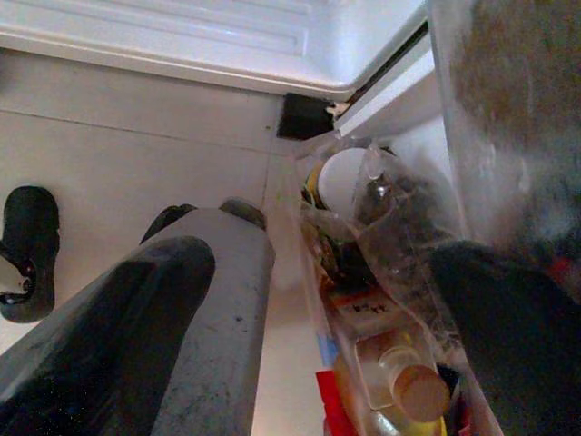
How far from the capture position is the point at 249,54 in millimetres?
473

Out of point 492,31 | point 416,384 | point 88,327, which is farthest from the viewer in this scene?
point 416,384

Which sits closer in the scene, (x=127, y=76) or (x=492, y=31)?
(x=492, y=31)

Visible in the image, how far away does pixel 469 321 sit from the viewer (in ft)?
0.280

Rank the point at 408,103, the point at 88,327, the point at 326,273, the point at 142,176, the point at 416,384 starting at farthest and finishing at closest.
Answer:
the point at 142,176
the point at 326,273
the point at 408,103
the point at 416,384
the point at 88,327

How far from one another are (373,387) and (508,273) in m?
0.236

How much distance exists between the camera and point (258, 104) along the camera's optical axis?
0.556m

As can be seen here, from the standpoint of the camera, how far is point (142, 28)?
459 mm

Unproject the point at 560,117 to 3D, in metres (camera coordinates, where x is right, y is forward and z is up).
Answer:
(0.060, 0.080, 0.021)

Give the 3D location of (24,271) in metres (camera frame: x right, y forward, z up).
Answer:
(-0.389, 0.536, -0.083)

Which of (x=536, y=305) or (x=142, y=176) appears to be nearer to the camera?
(x=536, y=305)

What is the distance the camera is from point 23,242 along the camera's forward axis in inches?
20.99

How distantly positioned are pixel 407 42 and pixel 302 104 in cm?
23.7

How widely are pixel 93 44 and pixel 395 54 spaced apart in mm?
377

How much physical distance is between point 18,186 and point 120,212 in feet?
0.488

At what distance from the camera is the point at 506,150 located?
3.83 inches

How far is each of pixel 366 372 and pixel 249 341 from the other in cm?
18.6

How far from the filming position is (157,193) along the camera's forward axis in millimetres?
573

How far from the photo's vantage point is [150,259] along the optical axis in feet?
0.253

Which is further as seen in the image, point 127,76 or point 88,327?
point 127,76

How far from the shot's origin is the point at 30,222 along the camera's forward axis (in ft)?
1.763

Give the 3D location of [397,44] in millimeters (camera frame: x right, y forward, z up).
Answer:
(101, 342, 159)

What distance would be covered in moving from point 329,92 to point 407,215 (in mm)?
270
